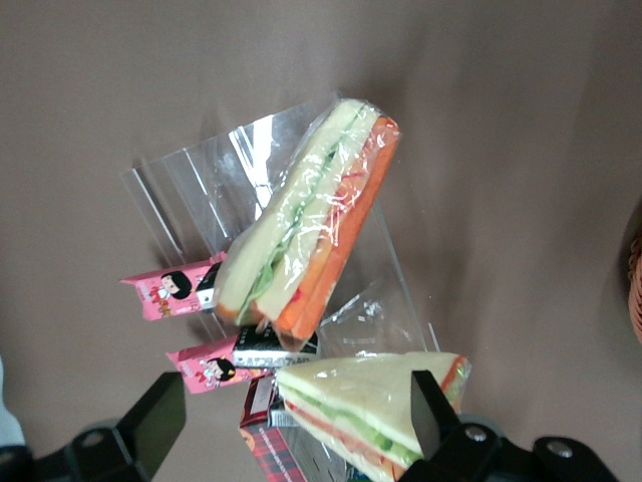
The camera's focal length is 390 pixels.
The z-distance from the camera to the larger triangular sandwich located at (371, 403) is 25.0 centimeters.
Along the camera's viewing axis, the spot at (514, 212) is 41.6 centimeters out.
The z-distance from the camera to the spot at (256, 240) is 18.8 centimeters.
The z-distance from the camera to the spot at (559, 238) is 42.4 centimeters.
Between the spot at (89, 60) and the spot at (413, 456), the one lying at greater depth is the spot at (89, 60).
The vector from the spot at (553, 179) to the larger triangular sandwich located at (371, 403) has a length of 30.7 centimeters.
